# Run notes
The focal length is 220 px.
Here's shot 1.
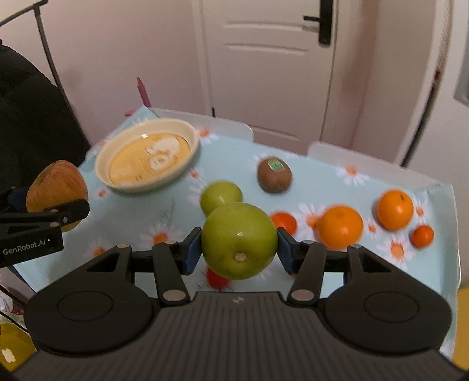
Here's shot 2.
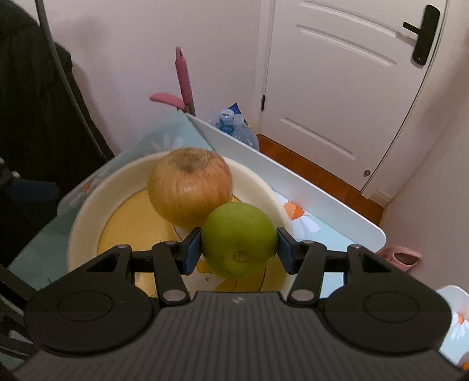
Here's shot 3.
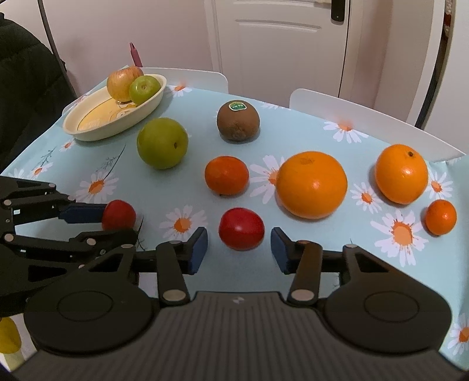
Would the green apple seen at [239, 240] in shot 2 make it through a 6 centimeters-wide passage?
Yes.
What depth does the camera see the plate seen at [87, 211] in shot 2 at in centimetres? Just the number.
17.8
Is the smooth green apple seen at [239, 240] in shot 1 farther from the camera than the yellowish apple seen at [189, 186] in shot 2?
No.
